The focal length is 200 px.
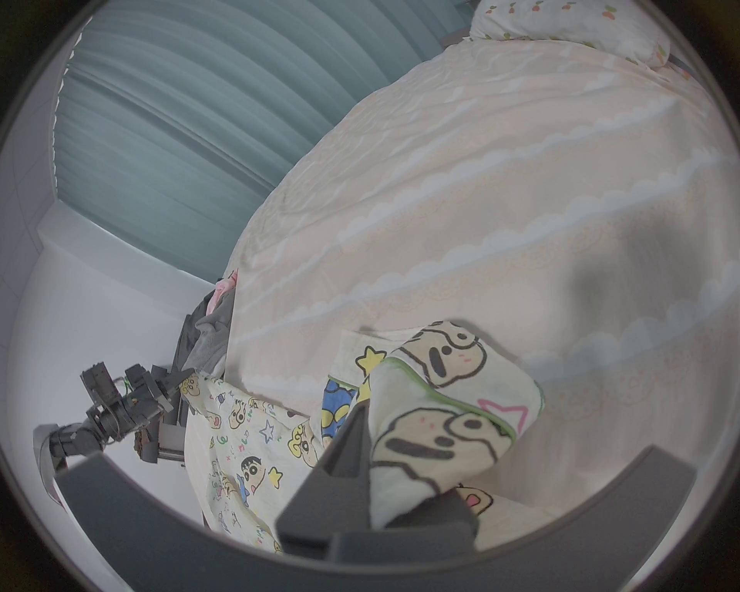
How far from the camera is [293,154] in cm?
103.4

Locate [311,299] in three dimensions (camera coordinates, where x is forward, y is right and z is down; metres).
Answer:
(0.221, -0.066, 0.004)

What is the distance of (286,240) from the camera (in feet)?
1.116

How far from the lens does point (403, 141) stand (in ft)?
0.776

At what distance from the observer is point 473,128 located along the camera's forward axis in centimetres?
15.4

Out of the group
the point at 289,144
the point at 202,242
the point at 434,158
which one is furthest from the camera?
the point at 202,242

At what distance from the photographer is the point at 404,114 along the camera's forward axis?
0.938 feet

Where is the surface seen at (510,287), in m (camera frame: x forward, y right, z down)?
(0.086, 0.070, -0.004)

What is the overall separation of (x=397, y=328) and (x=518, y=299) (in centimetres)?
7.4

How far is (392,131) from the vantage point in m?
0.277

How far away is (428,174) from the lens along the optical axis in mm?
166

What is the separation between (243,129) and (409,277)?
55.63 inches

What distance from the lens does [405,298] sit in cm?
13.8

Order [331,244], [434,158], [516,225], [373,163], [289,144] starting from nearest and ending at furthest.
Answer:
[516,225]
[434,158]
[331,244]
[373,163]
[289,144]

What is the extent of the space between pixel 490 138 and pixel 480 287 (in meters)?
0.154

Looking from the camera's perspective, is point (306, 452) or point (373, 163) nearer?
point (306, 452)

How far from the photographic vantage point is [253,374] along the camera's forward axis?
25.2 centimetres

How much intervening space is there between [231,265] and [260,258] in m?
0.641

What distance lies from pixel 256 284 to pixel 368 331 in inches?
14.67

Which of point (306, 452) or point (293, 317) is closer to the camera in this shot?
point (306, 452)

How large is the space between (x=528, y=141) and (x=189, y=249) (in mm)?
2428

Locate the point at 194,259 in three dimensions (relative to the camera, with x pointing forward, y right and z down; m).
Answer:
(1.662, -1.842, -0.384)
